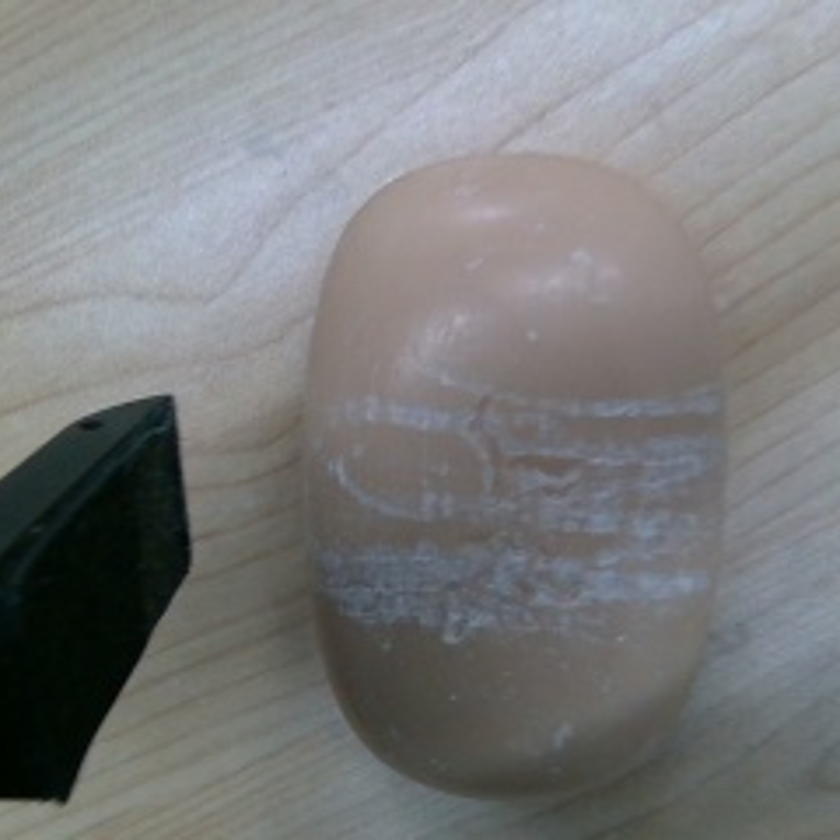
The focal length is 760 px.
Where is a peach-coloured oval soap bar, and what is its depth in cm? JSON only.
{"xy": [516, 428], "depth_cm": 9.3}
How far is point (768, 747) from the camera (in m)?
0.126
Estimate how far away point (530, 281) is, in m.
0.093
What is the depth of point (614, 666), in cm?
9.8
